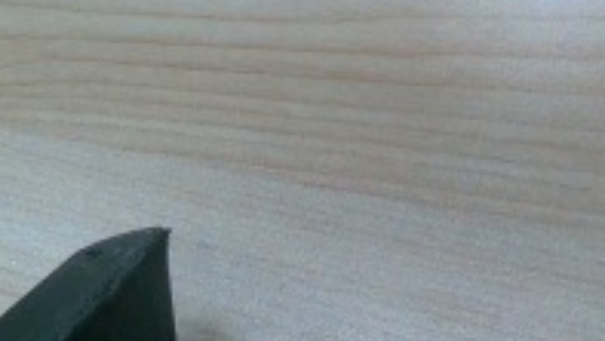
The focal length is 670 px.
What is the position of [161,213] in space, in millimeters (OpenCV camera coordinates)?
(-24, 8, 121)

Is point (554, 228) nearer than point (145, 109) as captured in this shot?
Yes

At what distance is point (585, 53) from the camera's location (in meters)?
0.132

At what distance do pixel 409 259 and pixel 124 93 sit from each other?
0.066 meters

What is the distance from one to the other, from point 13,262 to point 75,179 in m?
0.018

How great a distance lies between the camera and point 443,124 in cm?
12.6

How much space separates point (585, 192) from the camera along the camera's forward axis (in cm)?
11.5

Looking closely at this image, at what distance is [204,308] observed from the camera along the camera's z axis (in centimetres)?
11.0

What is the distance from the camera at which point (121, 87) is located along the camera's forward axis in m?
0.138

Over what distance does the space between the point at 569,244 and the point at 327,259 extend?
42 mm

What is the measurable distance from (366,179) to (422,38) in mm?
36

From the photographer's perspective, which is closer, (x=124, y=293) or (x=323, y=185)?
(x=124, y=293)

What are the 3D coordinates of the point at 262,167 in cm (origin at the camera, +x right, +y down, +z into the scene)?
(-0.7, 0.0, 12.4)

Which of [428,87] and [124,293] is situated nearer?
[124,293]

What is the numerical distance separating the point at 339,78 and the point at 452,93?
0.074ft

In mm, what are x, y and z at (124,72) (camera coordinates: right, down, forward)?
(-35, -19, 140)

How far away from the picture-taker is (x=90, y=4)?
152mm

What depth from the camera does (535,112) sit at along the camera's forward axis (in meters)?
0.125

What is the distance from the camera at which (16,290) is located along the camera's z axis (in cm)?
11.6

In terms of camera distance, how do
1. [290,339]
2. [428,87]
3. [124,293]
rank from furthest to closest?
[428,87], [290,339], [124,293]

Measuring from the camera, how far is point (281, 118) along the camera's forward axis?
0.130m

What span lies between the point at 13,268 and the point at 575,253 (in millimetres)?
95

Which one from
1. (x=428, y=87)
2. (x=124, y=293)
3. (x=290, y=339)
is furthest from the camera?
(x=428, y=87)
